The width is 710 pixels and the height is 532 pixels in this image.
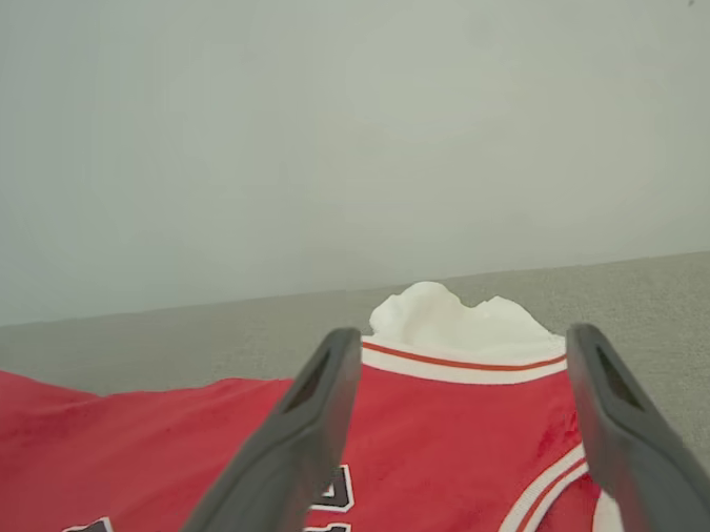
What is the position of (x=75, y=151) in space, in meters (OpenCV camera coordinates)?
(-0.336, -0.139, 0.725)

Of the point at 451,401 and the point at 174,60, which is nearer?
the point at 451,401

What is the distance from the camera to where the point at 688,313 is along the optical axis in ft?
1.059

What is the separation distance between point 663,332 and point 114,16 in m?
0.651

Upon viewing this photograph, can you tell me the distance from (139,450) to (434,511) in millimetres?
188

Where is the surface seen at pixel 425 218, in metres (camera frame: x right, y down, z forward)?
(0.086, -0.059, 0.636)

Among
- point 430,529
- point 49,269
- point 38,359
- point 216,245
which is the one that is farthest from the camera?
point 49,269

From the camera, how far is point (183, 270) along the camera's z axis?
75.8cm

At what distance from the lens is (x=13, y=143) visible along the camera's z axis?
0.746 metres

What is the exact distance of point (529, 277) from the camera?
43.3 centimetres

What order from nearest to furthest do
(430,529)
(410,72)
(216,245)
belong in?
(430,529) → (410,72) → (216,245)

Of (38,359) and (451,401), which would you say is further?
(38,359)

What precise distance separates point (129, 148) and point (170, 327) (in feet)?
0.995

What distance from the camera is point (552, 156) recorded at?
0.565 m

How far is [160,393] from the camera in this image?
1.266 feet

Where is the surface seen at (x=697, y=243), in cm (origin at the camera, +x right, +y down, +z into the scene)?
(40.9, -2.9, 55.3)

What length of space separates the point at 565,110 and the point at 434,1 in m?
0.178

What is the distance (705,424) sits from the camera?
0.231m

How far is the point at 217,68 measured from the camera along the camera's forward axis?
2.072 feet

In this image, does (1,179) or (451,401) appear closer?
(451,401)

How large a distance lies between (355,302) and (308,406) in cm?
37.7

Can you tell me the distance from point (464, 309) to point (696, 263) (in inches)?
8.52

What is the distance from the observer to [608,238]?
58.2cm
